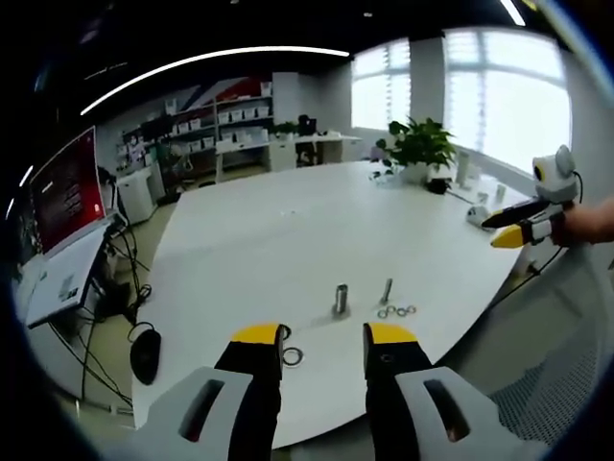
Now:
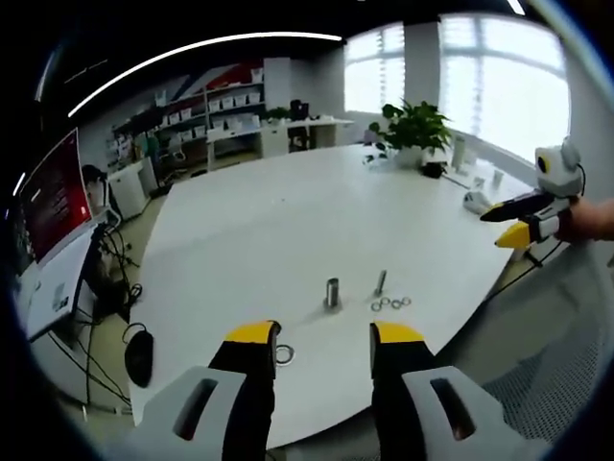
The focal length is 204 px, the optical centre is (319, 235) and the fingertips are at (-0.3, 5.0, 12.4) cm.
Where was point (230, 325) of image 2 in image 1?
[237, 326]
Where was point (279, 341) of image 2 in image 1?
[288, 344]
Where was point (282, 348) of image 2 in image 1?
[291, 350]
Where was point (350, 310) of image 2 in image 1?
[357, 316]
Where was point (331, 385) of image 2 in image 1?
[337, 387]
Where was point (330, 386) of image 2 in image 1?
[337, 388]
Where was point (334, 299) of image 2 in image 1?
[343, 305]
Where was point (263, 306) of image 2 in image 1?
[272, 311]
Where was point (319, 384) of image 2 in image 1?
[326, 386]
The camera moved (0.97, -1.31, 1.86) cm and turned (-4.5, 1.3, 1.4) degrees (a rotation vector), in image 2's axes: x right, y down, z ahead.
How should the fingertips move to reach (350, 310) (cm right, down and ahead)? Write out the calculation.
In image 1: (357, 316)
Lens distortion: too large to triangulate
Estimated depth ≈ 32.7 cm
Right of the camera ≈ 5.4 cm
Down from the camera ≈ 12.8 cm
From the fingertips = (right, down, depth) − fingertips = (5.4, 12.8, 32.7) − (-0.3, 5.0, 12.4) = (5.7, 7.8, 20.3) cm
Would closing now pinch that exact spot? no
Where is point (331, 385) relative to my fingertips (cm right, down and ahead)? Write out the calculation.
In image 1: (337, 387)
Lens distortion: significant, but it mostly cancels in the depth
With the camera's turn undone = (337, 387) rotated by (4.5, -1.3, -1.4) degrees = (335, 363)
Parallax in y = 363 − 385 = -22 px
Pixels from centre = 363 − 235 = 128 px
Depth = (focal length × move down − pixels from centre × move ahead) ÷ parallax = (204 × (-1.31) − 128 × 1.86) ÷ (-22) = (-267.24 − 238.08) ÷ (-22) = -505.32 ÷ (-22) = 23.0 cm
Right of the camera ≈ 1.7 cm
Down from the camera ≈ 21.1 cm
From the fingertips = (right, down, depth) − fingertips = (1.7, 21.1, 23.0) − (-0.3, 5.0, 12.4) = (2.0, 16.1, 10.6) cm
Would closing now pinch that exact spot? no
